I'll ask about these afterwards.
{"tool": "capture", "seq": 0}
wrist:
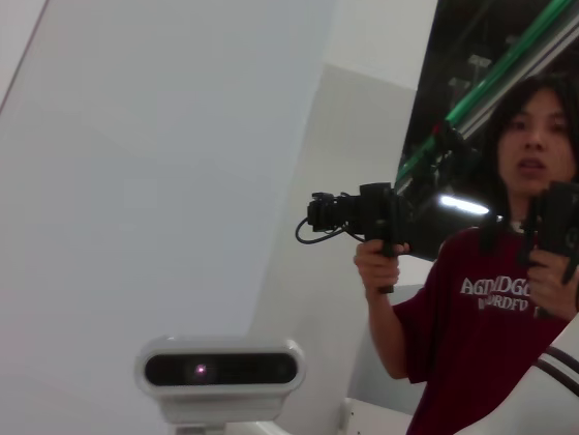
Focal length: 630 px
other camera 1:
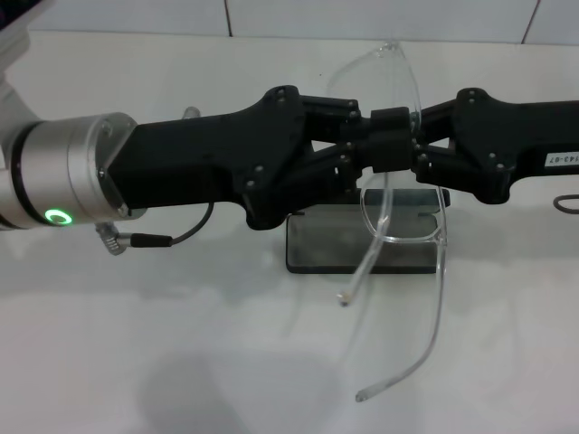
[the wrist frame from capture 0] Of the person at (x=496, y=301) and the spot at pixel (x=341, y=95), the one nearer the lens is the person at (x=496, y=301).
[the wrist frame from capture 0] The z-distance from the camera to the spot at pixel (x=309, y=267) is 195 cm.
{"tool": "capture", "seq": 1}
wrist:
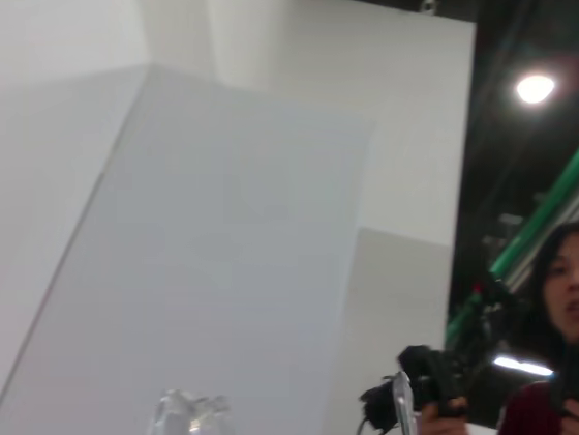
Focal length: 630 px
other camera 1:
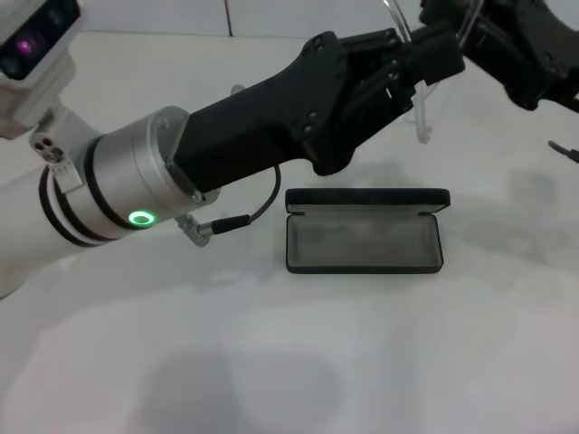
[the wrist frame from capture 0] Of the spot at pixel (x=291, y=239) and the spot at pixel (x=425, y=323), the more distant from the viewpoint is the spot at pixel (x=291, y=239).
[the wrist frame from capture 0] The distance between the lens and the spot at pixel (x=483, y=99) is 483 cm.
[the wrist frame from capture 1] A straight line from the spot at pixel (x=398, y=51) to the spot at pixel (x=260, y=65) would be 72 cm long.
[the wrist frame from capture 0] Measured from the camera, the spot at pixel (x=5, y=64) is 81 cm away.
